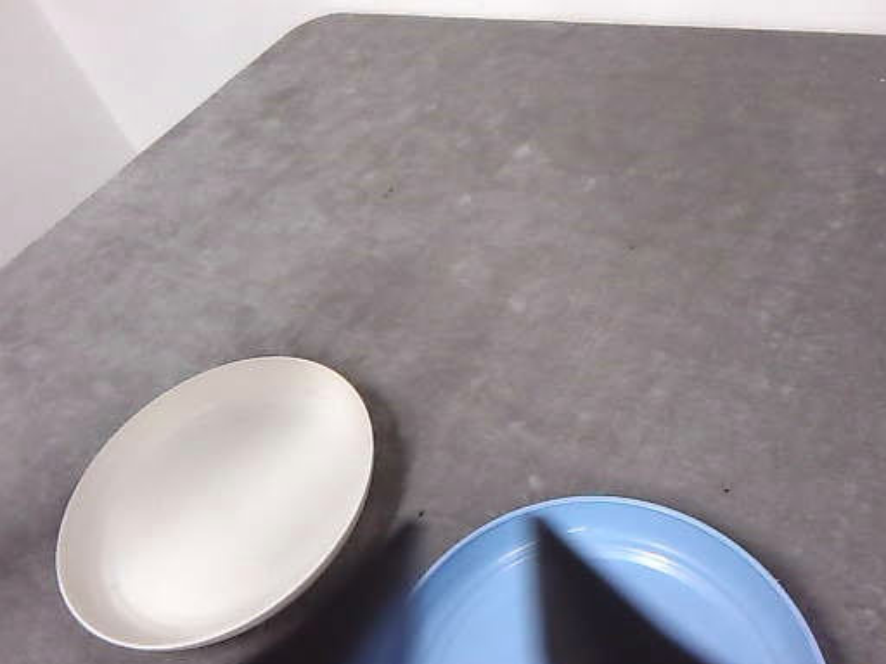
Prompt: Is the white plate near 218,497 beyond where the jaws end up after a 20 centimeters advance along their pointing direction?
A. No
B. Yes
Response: B

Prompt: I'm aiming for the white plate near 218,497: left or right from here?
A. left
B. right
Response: A

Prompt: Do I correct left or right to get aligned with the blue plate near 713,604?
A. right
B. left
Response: A

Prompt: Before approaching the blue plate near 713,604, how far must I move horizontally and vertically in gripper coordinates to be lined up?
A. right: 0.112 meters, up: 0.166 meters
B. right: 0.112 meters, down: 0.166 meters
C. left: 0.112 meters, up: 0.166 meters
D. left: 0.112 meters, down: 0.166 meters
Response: B

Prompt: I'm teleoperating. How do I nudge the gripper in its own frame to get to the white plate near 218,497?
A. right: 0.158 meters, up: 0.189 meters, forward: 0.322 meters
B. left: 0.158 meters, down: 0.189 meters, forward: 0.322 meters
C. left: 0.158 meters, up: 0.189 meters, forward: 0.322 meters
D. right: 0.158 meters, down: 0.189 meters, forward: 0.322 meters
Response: B

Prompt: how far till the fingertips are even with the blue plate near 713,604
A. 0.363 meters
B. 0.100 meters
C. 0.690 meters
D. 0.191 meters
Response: D

